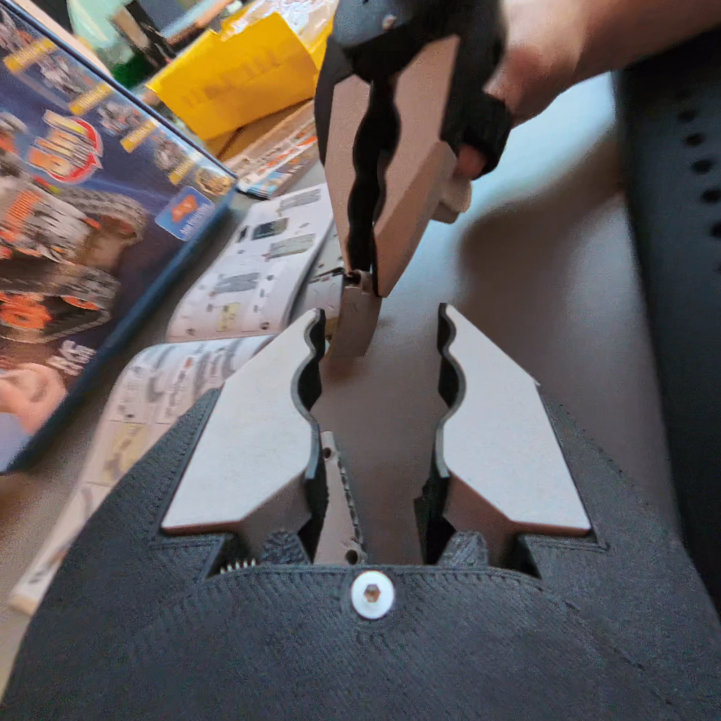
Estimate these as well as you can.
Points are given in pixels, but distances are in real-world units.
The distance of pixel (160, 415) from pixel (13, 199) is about 21.1 cm.
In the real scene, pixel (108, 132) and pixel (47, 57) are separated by 7.1 cm, point to point.
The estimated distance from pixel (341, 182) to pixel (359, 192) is 1.0 cm.
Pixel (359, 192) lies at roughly 15.8 cm from the camera.
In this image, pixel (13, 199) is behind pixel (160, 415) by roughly 4.1 cm.
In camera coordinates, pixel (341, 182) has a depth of 16.1 cm.
